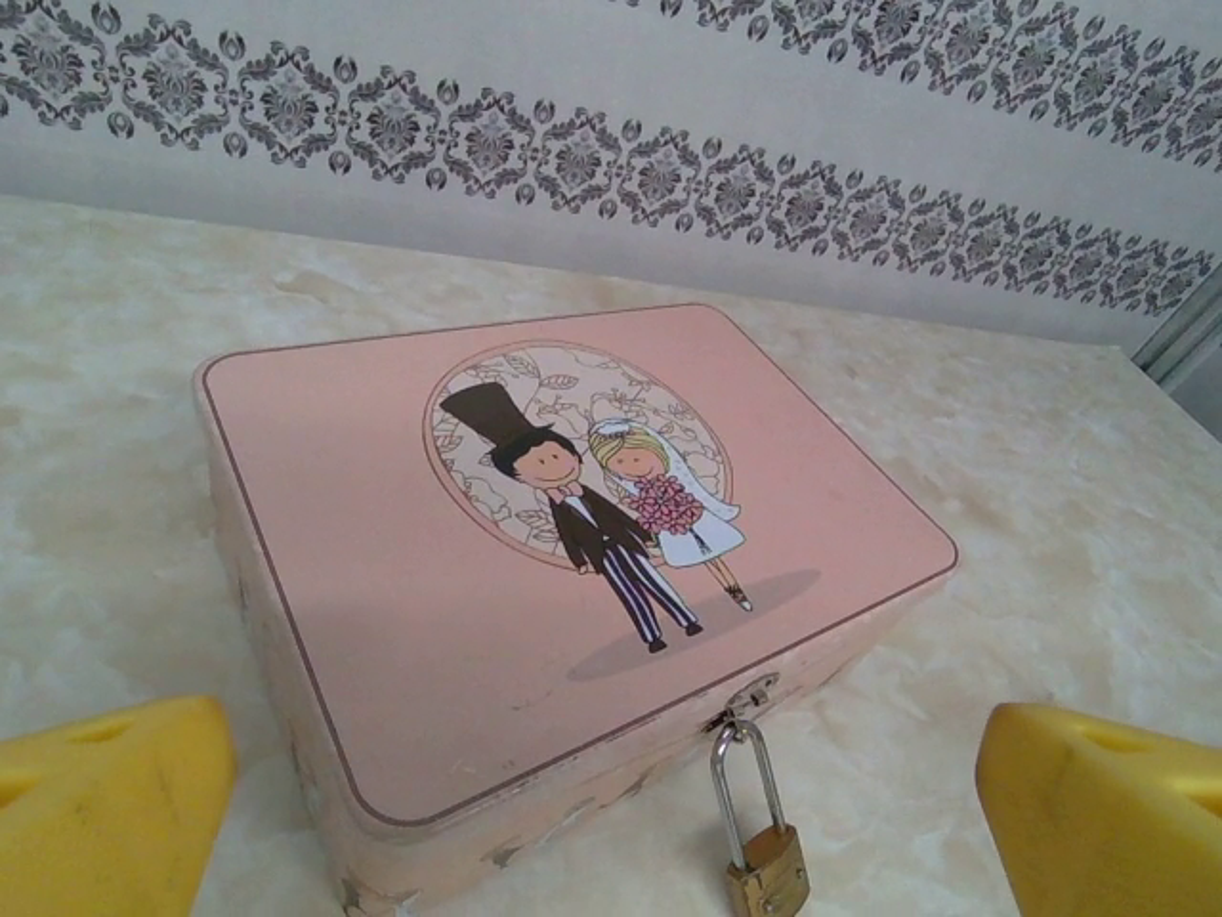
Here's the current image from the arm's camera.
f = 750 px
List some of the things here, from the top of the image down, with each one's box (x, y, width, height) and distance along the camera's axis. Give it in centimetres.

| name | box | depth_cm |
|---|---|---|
| pink metal box | [195, 304, 762, 611] | 22.4 |
| brass padlock | [712, 718, 98, 199] | 24.8 |

